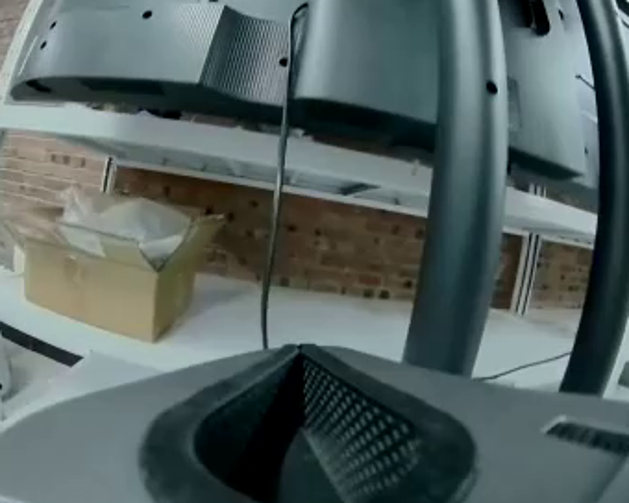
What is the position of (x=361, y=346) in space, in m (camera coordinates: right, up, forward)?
(0.121, -0.246, 0.715)

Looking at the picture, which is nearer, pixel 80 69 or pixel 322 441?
pixel 322 441

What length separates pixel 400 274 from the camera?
4.131ft

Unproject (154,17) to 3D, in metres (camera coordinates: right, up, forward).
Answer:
(-0.164, 0.237, 0.199)

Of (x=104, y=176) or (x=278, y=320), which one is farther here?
(x=104, y=176)

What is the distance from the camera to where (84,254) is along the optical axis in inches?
16.84

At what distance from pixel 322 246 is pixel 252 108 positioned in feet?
3.12

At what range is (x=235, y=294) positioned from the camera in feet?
3.04

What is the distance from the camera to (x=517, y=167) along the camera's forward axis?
0.903 ft

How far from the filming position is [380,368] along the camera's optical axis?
0.10 m

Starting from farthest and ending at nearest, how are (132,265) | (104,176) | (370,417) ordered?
(104,176)
(132,265)
(370,417)

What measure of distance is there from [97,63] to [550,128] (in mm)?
496

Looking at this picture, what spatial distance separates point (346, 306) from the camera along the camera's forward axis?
1.07m

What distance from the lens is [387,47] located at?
0.22m

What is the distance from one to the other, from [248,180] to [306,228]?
1.024 feet

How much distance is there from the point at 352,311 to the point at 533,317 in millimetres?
992

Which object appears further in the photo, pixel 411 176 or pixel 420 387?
pixel 411 176

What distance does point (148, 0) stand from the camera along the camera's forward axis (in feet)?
0.73

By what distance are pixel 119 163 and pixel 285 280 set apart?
871mm

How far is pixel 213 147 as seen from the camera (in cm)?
45.4

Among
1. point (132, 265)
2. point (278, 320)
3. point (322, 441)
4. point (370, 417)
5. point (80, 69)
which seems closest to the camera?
point (370, 417)

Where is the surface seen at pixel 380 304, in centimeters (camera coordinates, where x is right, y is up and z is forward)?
(27.5, -22.4, 117.4)

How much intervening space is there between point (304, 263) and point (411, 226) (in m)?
0.51
